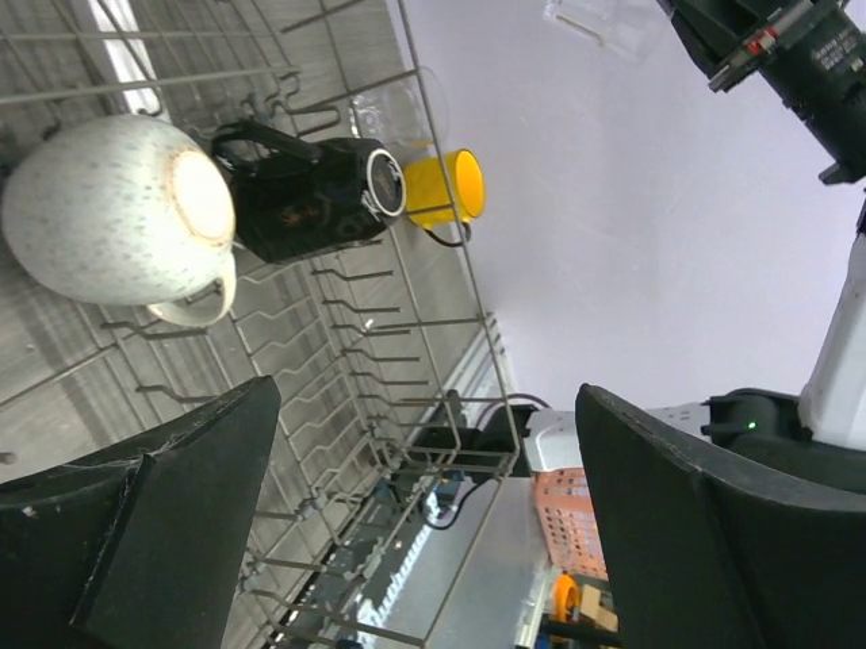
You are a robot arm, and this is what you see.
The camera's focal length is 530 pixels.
[request] which one closer to gripper, the white mug at (118, 210) or the dish rack at (366, 331)? Format: JSON
[reply] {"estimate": "white mug"}
[request] How far away does the black mug at (311, 199) sit from the point where this was shot? Measure in cm. Roughly is fine. Format: JSON
[reply] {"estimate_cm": 36}
[request] Is the black mug at (311, 199) left or right of the robot hand? Format: JSON
[reply] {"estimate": "left"}
